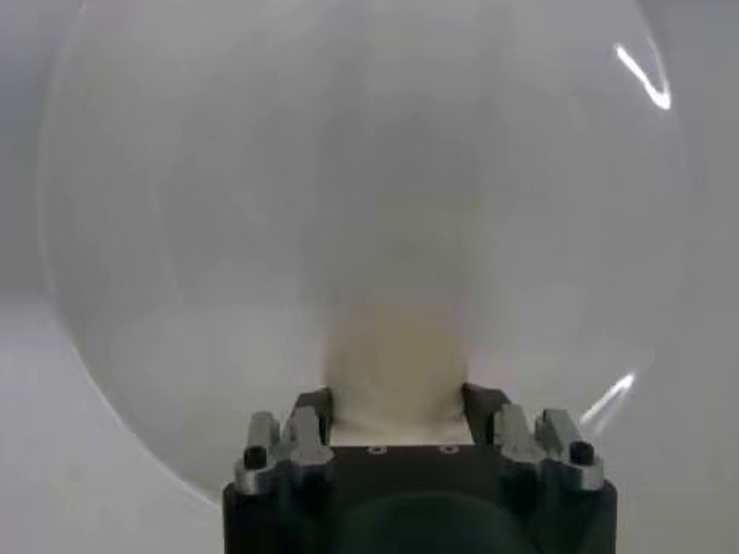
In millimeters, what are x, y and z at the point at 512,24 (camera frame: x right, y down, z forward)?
(72, -127, 249)

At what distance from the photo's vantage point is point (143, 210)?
0.215m

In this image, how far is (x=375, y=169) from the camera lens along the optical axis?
244 millimetres

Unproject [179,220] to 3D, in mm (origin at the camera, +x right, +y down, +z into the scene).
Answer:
(-84, -25, 220)

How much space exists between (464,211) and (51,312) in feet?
0.654

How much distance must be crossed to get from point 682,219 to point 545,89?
0.366 feet

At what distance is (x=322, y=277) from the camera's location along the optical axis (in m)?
0.243

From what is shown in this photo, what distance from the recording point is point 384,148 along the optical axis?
0.244 m

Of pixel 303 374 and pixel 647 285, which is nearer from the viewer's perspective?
pixel 303 374

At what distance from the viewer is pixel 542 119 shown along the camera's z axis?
26.2 centimetres

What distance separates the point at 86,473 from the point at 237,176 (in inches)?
5.98

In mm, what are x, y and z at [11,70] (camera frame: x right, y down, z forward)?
(-147, -85, 205)

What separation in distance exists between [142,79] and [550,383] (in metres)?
0.254

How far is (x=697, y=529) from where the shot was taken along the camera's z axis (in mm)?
331

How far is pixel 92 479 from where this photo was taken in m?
0.226

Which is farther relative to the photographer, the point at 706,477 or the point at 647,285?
the point at 706,477

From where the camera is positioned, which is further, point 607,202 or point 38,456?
point 607,202

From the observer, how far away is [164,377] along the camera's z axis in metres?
0.226

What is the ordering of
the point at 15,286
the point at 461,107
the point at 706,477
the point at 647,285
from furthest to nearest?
the point at 706,477 → the point at 647,285 → the point at 461,107 → the point at 15,286

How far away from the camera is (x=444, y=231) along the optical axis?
0.257 m

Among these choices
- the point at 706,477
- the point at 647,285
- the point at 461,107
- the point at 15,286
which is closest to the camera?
the point at 15,286

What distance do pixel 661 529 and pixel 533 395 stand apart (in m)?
0.151

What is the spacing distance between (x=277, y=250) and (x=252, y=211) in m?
0.021
